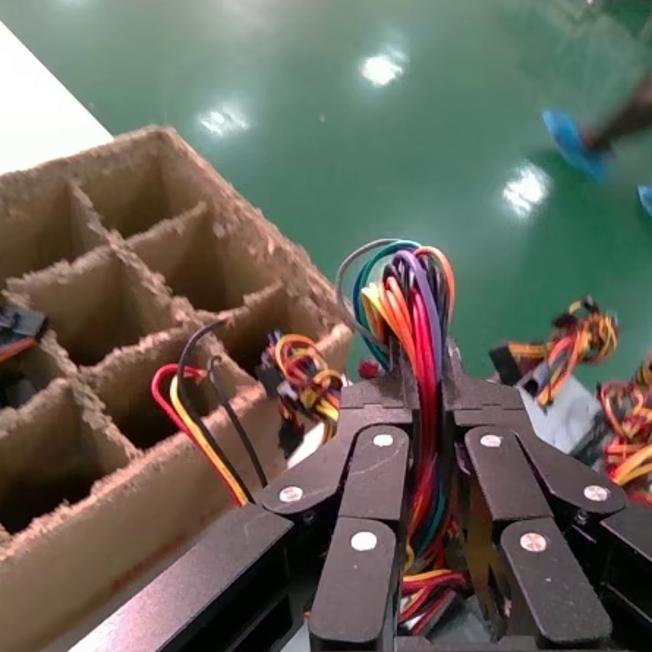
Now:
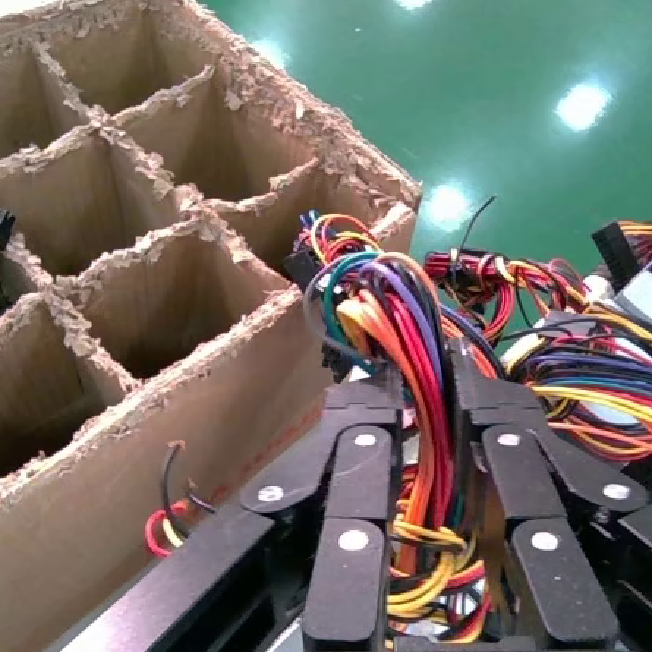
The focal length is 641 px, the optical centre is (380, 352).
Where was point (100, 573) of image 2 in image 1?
[85, 601]
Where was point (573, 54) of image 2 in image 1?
[513, 161]
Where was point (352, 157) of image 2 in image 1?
[308, 285]
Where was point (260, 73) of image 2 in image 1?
[242, 214]
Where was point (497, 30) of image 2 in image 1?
[446, 133]
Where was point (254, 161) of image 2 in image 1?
[232, 281]
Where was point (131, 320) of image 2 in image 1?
[128, 399]
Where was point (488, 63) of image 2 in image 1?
[437, 163]
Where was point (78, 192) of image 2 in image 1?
[93, 296]
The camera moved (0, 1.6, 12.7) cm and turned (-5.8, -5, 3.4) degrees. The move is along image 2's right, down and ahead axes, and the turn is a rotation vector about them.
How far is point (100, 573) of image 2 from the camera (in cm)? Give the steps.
In image 1: (85, 601)
Lens distortion: small
Corrected for the turn = (85, 601) rotated by (5.8, 5, -3.4) degrees = (171, 536)
Parallax in x = 171 - 100 = 71 px
Pixels from centre = 171 - 380 = -209 px
Depth = (focal length × move right - pixels from centre × move ahead) / parallax = (641 × 0 - (-209) × 12.7) / 71 = (0 - (-2654.3)) / 71 = 2654.3 / 71 = 37.4 cm
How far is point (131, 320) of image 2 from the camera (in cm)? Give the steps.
In image 1: (128, 399)
Lens distortion: small
Corrected for the turn = (128, 399) rotated by (5.8, 5, -3.4) degrees = (193, 346)
Parallax in x = 193 - 131 = 62 px
Pixels from centre = 193 - 380 = -187 px
Depth = (focal length × move right - pixels from centre × move ahead) / parallax = (641 × 0 - (-187) × 12.7) / 62 = (0 - (-2374.9)) / 62 = 2374.9 / 62 = 38.3 cm
